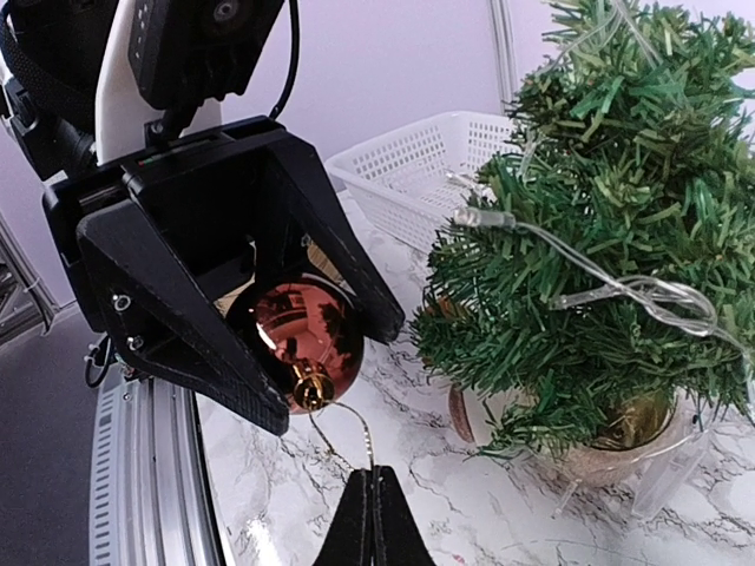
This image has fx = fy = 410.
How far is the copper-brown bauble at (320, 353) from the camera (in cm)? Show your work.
Physical span ≈ 3.8 cm
Endpoints: (273, 289), (346, 389)
Apparent span = √((346 − 273)² + (389 − 289)²) = 124 px
Depth = focal length × physical span ÷ apparent span = 410 × 3.8 ÷ 124 = 12.6 cm
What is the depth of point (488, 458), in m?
0.273
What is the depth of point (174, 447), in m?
0.340
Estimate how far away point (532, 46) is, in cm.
66.2
